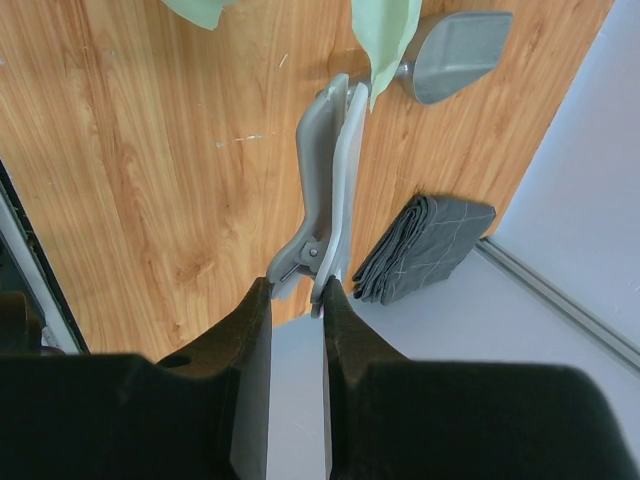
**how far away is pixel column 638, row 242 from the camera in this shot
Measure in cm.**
58.8

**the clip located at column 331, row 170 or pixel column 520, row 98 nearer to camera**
clip located at column 331, row 170

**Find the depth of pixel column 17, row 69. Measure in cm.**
22.4

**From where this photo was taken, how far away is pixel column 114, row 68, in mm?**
250

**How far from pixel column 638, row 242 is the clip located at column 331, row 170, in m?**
0.672

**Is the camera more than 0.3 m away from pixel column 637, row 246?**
Yes

